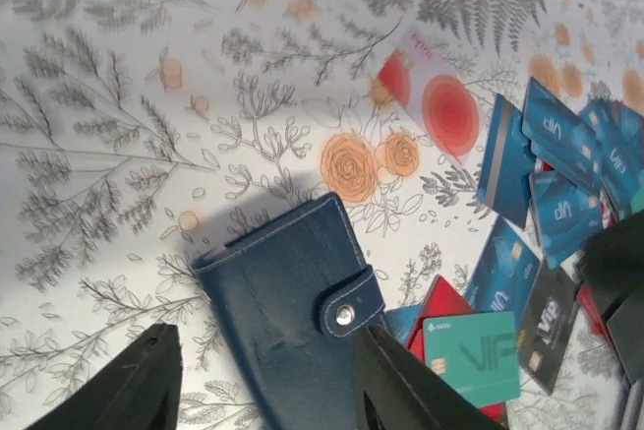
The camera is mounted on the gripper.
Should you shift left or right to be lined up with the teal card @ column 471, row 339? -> right
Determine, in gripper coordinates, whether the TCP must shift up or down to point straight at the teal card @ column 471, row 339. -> down
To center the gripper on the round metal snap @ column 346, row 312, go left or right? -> right
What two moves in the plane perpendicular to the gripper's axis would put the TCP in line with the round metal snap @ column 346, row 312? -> 37 mm to the right, 60 mm down
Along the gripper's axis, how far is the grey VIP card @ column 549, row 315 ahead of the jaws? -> about 164 mm
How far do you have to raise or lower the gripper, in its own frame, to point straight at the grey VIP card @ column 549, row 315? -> 132 mm down
